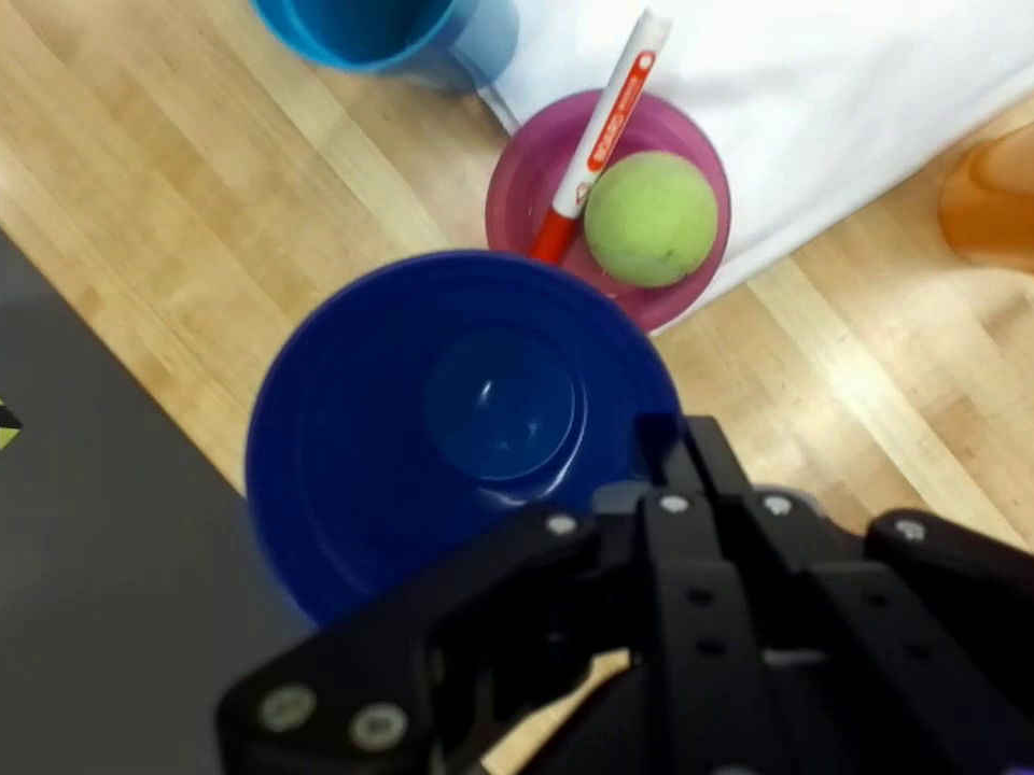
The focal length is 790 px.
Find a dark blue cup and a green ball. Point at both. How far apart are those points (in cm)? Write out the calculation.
Dark blue cup: pixel (358, 431), depth ≈ 20.2 cm
Green ball: pixel (652, 219), depth ≈ 36.4 cm
Gap in the image plane ≈ 13.2 cm
Depth gap = 36.4 − 20.2 = 16.2 cm
Total distance = √(gap in the image plane² + depth gap²) = √(13.2² + 16.2²) = 20.9 cm
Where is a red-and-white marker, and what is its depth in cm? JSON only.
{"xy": [605, 134], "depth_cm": 37.4}
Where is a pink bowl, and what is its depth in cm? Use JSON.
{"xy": [518, 210], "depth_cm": 40.6}
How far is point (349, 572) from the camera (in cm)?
19.0
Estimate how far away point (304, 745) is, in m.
0.078
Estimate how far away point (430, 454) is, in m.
0.216
